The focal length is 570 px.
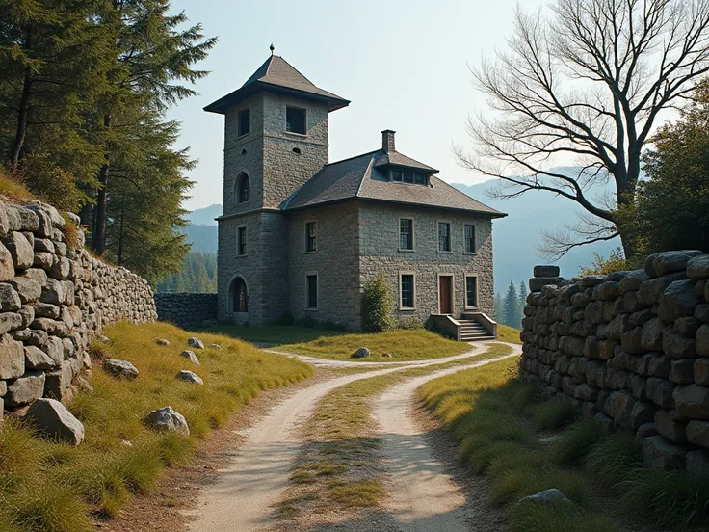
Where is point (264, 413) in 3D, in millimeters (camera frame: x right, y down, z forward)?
(-1670, 2742, 10609)

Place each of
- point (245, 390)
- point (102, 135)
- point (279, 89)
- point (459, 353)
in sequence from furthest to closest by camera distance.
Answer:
point (279, 89)
point (459, 353)
point (102, 135)
point (245, 390)

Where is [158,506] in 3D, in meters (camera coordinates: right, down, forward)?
(-1.88, 2.30, 5.48)

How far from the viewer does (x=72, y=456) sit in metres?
5.60

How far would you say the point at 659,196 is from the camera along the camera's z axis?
9.55m

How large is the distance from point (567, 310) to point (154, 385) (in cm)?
660

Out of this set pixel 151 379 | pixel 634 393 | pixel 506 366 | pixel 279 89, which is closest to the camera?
pixel 634 393

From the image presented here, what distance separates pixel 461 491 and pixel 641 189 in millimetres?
7583

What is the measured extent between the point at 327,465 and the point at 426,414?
13.2 feet

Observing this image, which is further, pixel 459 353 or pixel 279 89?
pixel 279 89

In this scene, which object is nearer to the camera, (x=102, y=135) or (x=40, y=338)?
(x=40, y=338)

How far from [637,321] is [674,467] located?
1680 millimetres

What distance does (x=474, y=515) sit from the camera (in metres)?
5.35

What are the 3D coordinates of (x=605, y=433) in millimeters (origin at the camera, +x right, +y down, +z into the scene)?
(2798, 1863, 6379)

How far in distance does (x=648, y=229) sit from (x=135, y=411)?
8.64 meters

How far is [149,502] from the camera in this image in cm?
551

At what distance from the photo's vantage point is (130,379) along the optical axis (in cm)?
912

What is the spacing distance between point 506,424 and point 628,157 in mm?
19733

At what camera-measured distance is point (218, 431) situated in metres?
8.66

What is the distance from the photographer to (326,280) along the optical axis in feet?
90.0

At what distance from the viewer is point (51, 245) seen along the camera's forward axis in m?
7.00

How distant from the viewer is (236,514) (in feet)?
17.9

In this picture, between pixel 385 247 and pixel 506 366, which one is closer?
pixel 506 366
